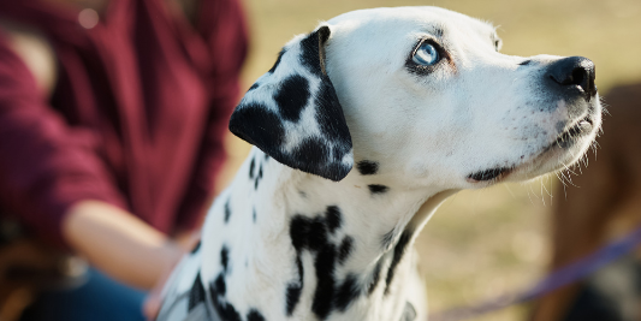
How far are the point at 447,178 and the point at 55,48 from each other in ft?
5.80

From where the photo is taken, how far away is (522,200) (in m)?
7.07

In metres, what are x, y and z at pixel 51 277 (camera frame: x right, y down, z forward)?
(-1.02, 0.44, 3.07)

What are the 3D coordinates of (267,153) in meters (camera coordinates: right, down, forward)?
(-0.11, -0.01, 1.67)

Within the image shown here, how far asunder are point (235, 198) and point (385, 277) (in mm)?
402

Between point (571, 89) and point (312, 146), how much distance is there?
535 millimetres

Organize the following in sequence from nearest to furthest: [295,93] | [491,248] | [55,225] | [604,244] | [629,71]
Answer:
[295,93]
[55,225]
[604,244]
[491,248]
[629,71]

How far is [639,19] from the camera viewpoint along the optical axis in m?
12.1

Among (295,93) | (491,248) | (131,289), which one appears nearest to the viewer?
(295,93)

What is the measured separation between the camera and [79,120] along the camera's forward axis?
9.95 ft

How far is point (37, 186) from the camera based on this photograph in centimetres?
267

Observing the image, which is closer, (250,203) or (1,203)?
(250,203)

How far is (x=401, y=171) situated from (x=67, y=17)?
1.67 m

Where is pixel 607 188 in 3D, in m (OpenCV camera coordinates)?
(1.45, 0.15, 4.36)

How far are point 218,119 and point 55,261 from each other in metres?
0.89

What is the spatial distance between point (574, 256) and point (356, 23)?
2.95 meters

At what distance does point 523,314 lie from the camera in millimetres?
5353

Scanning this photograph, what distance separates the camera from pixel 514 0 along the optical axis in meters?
13.5

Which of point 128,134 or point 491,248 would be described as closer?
point 128,134

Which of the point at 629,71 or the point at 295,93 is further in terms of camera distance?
the point at 629,71

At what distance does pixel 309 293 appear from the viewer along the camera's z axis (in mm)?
1859

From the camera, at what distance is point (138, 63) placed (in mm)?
3173

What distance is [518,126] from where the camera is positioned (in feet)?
5.64
